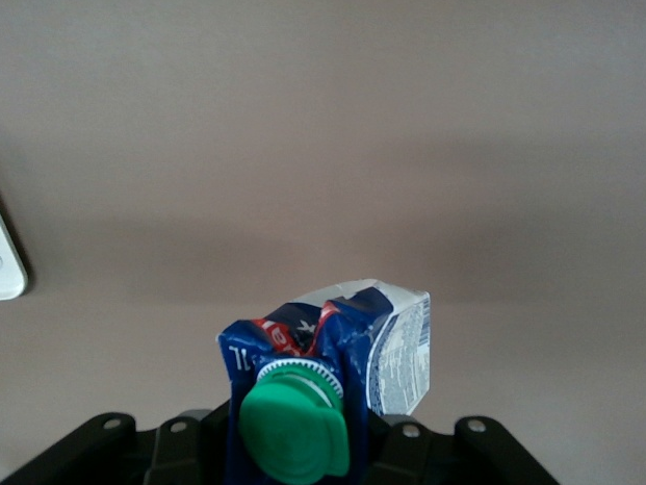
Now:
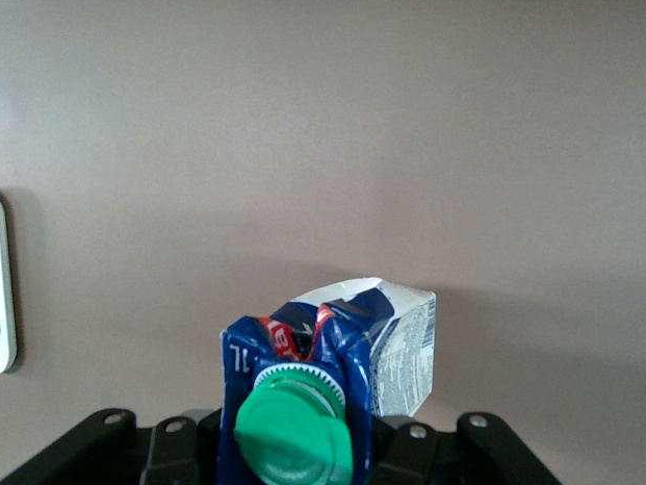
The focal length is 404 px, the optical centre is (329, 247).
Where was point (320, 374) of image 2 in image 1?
moved
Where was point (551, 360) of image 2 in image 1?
[462, 177]
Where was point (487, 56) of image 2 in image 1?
out of view
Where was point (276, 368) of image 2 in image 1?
moved
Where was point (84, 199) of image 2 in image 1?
[64, 121]
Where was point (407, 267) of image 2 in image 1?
[363, 132]
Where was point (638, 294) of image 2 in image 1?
[507, 124]
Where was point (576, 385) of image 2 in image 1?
[477, 190]
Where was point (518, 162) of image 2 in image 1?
[431, 43]
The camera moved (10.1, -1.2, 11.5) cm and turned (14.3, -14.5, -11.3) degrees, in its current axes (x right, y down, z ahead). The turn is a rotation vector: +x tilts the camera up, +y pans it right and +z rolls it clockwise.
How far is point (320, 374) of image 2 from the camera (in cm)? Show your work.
Same point in image 1: it moved, so can't triangulate
Depth: about 11.4 cm
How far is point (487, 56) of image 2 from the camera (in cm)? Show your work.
Same point in image 1: out of view, so can't triangulate
Depth: about 28.5 cm
